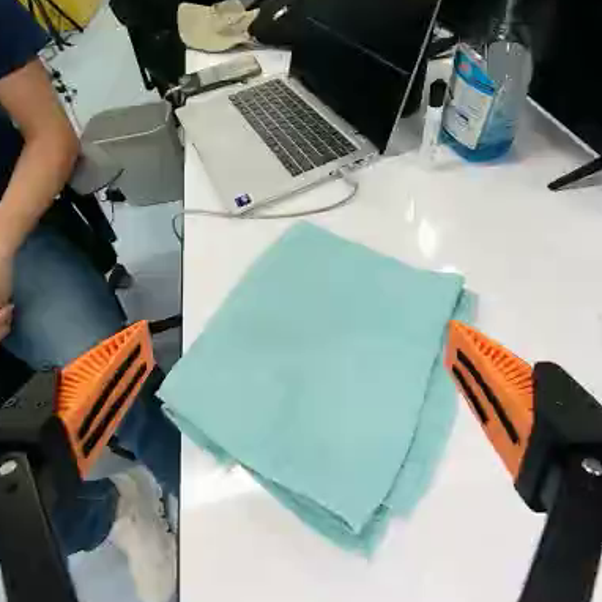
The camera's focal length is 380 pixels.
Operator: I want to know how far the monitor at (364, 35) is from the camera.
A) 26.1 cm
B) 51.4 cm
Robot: B
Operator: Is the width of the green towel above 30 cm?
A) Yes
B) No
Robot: B
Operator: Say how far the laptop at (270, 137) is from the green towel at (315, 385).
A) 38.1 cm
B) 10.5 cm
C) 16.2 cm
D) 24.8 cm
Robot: A
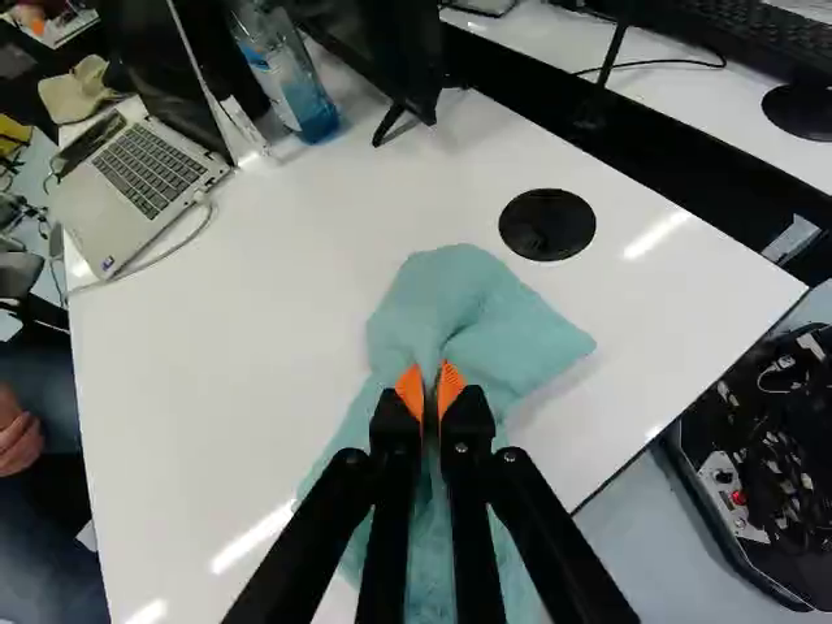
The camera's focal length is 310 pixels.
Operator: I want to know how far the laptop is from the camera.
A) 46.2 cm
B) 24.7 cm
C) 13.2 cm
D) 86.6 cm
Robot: A
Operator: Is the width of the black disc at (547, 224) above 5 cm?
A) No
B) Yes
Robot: B
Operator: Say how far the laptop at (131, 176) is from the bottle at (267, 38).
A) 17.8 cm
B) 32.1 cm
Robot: B
